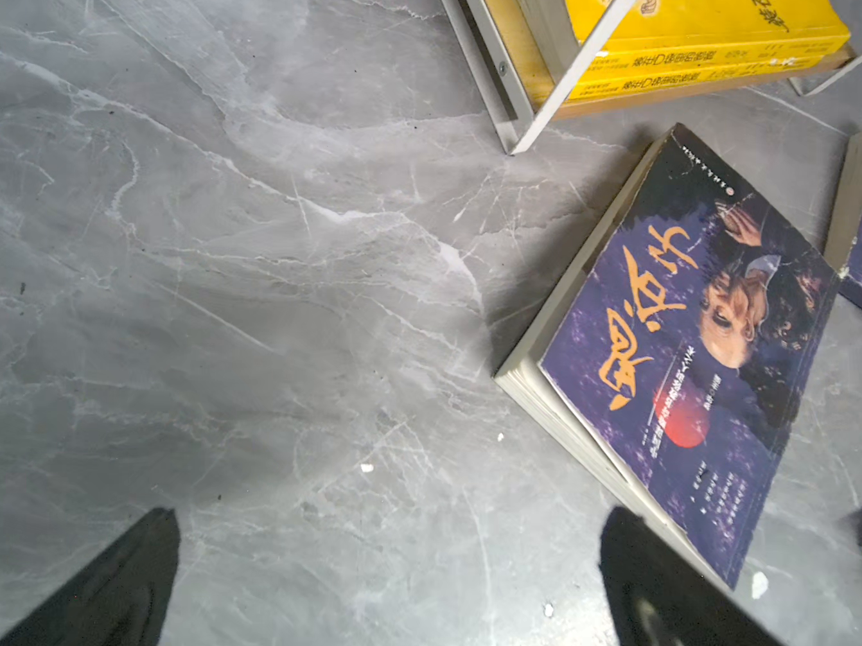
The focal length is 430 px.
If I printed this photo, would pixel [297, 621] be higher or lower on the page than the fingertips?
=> lower
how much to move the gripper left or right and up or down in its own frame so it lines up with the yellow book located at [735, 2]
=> right: 0.217 m, then up: 0.116 m
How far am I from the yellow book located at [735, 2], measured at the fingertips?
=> 0.350 m
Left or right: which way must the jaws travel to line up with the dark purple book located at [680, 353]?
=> right
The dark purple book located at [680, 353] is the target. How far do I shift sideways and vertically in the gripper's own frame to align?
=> right: 0.158 m, then down: 0.046 m
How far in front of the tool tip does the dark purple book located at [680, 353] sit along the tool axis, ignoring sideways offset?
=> 0.130 m
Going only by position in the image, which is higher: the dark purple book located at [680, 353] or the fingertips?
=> the dark purple book located at [680, 353]
